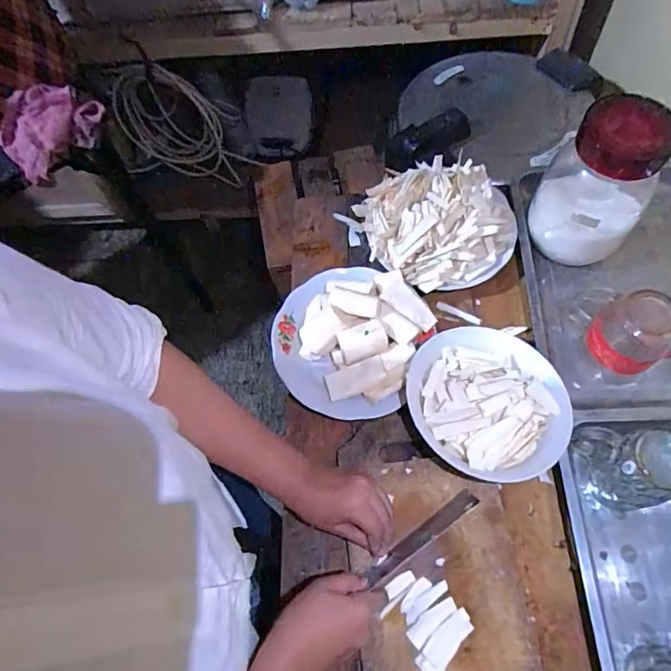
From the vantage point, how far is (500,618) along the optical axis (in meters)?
0.511

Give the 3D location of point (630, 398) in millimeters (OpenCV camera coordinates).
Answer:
(365, 77, 596)

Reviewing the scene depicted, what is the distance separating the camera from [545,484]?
1.887ft

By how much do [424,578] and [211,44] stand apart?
1.189 m

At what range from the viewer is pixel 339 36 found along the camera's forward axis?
1.076 meters

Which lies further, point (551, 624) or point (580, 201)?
point (580, 201)

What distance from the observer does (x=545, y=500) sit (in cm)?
56.8

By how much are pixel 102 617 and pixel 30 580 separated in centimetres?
3.5

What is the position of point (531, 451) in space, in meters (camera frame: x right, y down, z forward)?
(0.219, 0.129, 0.539)

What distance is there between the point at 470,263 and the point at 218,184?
1.118 m

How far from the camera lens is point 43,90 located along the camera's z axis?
36.70 inches

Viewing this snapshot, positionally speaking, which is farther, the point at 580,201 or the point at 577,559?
the point at 580,201

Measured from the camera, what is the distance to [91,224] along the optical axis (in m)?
1.757

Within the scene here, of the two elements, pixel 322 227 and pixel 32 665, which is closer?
pixel 32 665

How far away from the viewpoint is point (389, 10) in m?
1.057

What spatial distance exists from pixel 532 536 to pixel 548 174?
1.546 ft

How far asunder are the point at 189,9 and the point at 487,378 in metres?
1.143

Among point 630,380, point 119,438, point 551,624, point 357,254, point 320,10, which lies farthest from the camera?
point 320,10

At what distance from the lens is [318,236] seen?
0.758m

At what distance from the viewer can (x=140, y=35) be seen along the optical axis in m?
1.220

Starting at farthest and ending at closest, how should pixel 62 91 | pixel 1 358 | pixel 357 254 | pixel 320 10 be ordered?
1. pixel 320 10
2. pixel 62 91
3. pixel 357 254
4. pixel 1 358

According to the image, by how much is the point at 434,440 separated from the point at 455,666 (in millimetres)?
222

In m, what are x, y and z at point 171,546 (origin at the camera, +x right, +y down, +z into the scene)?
(-0.085, 0.110, 0.259)
